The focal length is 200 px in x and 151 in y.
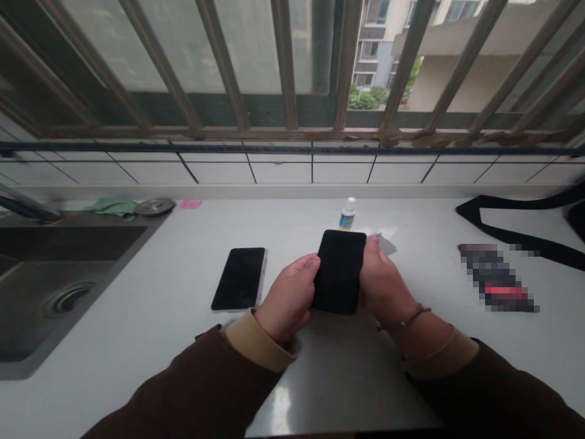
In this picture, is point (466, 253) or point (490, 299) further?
point (466, 253)

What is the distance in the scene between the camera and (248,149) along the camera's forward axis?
452 millimetres

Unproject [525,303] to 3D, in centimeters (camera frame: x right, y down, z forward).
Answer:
(37.4, 18.0, 26.3)

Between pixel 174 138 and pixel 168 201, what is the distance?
0.700 ft

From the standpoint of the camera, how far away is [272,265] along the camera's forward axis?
0.393m

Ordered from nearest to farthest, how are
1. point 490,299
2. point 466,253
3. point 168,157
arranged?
point 490,299 < point 466,253 < point 168,157

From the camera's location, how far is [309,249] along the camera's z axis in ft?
1.353

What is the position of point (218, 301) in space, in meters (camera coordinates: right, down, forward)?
(-0.112, 0.172, 0.325)

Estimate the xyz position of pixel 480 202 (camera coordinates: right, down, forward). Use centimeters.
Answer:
(51.0, -6.2, 46.3)

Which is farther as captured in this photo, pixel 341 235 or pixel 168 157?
pixel 168 157

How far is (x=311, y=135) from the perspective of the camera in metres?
0.415

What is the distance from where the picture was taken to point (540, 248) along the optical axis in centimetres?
35.3

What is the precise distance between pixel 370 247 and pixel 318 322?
0.166 metres

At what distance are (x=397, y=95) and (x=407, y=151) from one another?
14.1 centimetres

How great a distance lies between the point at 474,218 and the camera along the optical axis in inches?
17.53

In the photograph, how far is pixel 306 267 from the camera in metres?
0.289

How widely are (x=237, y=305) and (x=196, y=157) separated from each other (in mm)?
425

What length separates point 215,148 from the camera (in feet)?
1.501

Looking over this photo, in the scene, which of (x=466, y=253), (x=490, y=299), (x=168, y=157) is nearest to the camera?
(x=490, y=299)

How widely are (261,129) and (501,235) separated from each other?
0.630m

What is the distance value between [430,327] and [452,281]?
18.5cm

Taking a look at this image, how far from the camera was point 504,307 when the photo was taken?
0.905 ft

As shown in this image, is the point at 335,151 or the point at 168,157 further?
the point at 168,157
